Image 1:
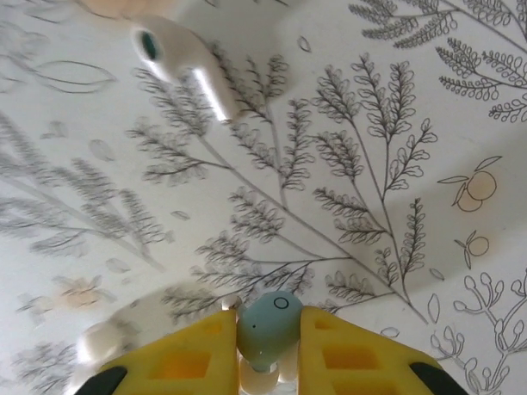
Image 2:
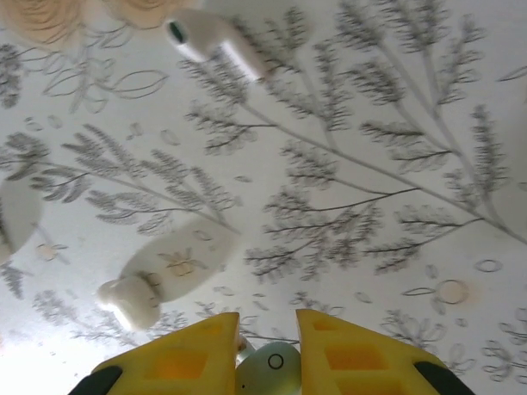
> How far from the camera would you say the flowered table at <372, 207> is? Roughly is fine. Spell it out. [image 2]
four inches
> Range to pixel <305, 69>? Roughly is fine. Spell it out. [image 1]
four inches
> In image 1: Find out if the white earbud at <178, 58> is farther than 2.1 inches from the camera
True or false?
true
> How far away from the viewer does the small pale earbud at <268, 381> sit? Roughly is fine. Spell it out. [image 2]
three inches
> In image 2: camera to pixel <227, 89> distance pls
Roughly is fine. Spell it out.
four inches
